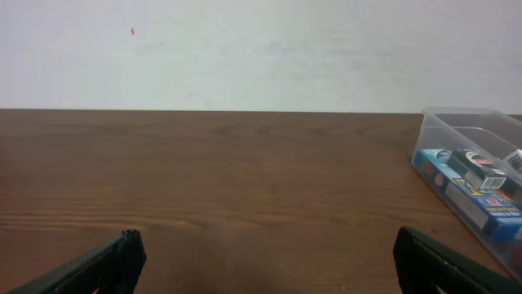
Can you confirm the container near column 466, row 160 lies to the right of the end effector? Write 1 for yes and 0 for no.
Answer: 1
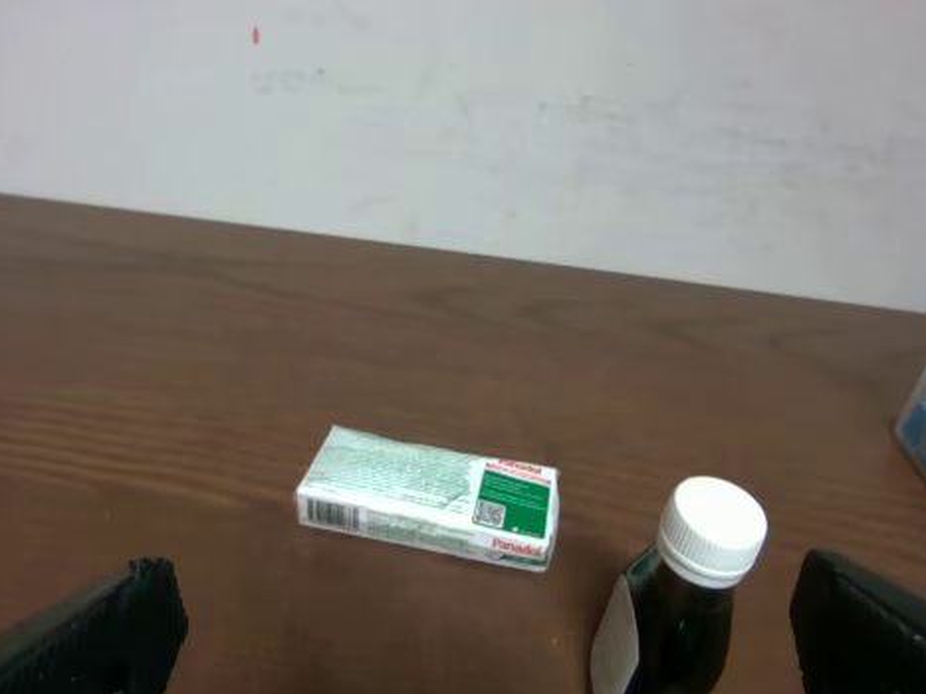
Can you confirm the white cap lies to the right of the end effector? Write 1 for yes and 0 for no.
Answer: 1
